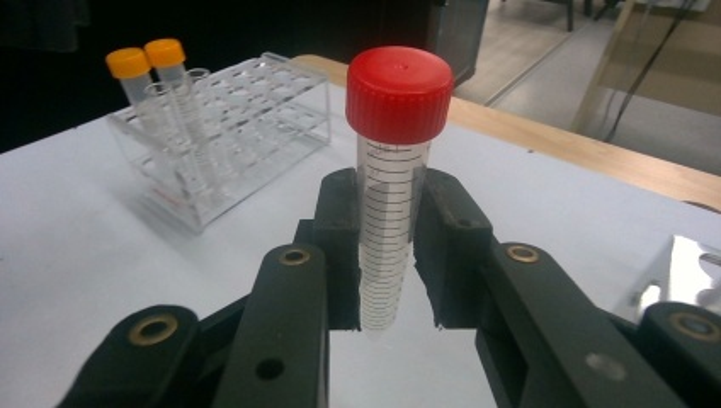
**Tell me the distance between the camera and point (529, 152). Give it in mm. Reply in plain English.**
The picture puts point (529, 152) at a depth of 358 mm.

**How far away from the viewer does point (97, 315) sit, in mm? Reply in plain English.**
The distance from the camera to point (97, 315) is 225 mm.

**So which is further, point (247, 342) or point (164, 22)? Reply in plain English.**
Comparing point (164, 22) and point (247, 342), the more distant object is point (164, 22).

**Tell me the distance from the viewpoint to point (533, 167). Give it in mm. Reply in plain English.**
The distance from the camera to point (533, 167) is 339 mm.

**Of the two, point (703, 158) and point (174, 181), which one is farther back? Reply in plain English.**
Given point (703, 158) and point (174, 181), the farther one from the lens is point (703, 158).

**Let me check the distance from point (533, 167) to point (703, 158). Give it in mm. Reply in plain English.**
The estimated distance from point (703, 158) to point (533, 167) is 1700 mm.

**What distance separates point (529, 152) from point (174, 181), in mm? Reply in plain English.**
The real-world distance between point (529, 152) and point (174, 181) is approximately 312 mm.

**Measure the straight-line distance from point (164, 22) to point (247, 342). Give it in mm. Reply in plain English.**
Taking depth into account, point (164, 22) and point (247, 342) are 931 mm apart.

